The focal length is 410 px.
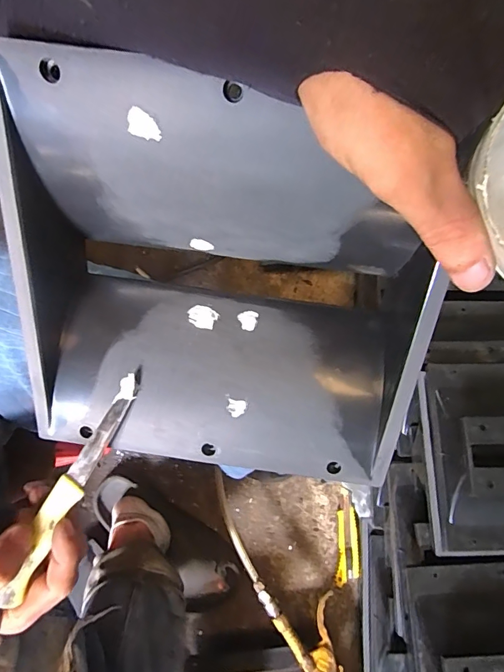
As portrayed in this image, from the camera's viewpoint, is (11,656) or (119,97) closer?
(119,97)

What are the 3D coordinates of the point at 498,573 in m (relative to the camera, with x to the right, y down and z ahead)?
(0.299, 0.290, 0.494)

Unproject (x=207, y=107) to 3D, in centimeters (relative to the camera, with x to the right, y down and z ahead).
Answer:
(-2.1, -10.7, 19.9)

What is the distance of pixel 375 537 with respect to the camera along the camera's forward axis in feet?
2.12

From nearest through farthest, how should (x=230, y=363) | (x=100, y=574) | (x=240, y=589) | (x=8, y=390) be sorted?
(x=230, y=363), (x=8, y=390), (x=100, y=574), (x=240, y=589)

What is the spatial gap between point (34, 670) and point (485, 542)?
1.609 feet

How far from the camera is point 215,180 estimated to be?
0.22 metres

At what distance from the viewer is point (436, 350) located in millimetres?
587

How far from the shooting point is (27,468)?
17.53 inches

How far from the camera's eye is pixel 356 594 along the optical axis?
68.1 centimetres

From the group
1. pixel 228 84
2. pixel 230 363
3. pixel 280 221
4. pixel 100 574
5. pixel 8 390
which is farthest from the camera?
pixel 100 574

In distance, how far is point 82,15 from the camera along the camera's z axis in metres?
0.19

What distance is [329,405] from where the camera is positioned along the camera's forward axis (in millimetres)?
271

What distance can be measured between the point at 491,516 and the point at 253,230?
47.4 centimetres

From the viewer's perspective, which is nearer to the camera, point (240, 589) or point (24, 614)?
point (24, 614)

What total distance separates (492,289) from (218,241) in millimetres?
602

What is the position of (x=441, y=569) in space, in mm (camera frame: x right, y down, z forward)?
(229, 284, 491)

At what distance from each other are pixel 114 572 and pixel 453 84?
0.55 meters

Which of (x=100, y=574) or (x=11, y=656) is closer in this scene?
(x=11, y=656)

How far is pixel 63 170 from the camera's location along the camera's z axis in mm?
228

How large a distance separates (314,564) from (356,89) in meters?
0.74

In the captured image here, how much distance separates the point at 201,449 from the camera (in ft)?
0.91

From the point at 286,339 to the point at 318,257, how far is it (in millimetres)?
58
